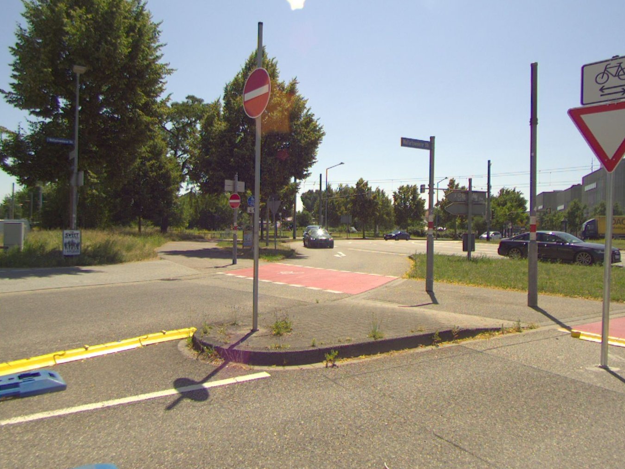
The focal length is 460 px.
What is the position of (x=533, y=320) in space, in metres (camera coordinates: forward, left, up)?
(7.44, -3.39, -1.26)

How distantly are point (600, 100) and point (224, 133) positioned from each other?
21.8 m

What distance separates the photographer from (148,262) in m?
16.2

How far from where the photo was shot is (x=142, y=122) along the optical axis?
766 inches

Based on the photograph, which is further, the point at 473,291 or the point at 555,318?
the point at 473,291

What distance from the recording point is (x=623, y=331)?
6.92m

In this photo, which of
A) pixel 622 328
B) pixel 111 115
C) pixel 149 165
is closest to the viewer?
pixel 622 328

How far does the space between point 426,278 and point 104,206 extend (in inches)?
1371

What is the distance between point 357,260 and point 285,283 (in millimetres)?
8196

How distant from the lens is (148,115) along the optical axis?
1919cm

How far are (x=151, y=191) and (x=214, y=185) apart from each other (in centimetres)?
1240

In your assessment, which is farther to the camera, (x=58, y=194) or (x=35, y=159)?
(x=58, y=194)

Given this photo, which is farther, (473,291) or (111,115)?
(111,115)

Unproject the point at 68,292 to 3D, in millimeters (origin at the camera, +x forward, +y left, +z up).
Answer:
(9077, 5057, -1165)

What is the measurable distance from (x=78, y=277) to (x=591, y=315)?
11423mm

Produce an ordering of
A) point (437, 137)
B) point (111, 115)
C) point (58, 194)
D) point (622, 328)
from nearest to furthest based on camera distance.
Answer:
point (622, 328), point (437, 137), point (111, 115), point (58, 194)

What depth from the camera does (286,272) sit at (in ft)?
46.5

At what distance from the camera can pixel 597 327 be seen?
694 centimetres

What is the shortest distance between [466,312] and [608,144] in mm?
3238

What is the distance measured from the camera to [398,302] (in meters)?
8.27

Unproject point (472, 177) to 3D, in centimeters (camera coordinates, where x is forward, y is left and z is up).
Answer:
(2040, -684, 236)

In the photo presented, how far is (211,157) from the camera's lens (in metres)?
26.2

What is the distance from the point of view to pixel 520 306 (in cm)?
888
